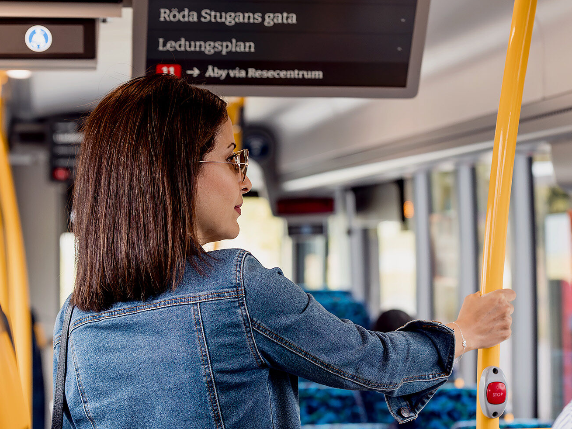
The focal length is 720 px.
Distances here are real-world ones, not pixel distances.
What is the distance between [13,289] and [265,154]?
5070 millimetres

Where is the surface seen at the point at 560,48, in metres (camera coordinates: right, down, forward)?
(1.24, -0.75, 3.16)

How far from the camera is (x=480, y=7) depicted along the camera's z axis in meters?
3.56

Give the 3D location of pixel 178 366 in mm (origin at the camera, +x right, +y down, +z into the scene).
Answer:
(-186, 265, 1265)

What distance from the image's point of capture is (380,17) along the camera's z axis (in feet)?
8.05

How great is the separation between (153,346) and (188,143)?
0.37 meters

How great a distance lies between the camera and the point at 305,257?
8.91 meters

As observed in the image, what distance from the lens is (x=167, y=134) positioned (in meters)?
1.32

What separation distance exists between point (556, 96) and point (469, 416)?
1.86m

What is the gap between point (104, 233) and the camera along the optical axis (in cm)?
131

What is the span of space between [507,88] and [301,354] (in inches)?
30.1

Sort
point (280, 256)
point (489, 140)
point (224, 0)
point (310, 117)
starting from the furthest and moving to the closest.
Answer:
point (280, 256), point (310, 117), point (489, 140), point (224, 0)

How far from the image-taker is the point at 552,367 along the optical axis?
4441 mm

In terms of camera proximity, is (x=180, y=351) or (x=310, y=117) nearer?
(x=180, y=351)

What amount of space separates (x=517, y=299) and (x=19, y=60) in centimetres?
315

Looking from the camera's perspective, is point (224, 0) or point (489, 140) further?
point (489, 140)

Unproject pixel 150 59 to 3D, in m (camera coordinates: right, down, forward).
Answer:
(-0.45, -0.52, 2.45)

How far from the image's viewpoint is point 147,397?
1.29 meters

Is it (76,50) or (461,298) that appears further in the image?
(461,298)

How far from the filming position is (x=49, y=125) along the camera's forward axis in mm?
7076

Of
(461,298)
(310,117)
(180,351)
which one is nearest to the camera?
(180,351)

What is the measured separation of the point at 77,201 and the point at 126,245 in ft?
0.55

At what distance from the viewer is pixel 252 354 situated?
1.26m
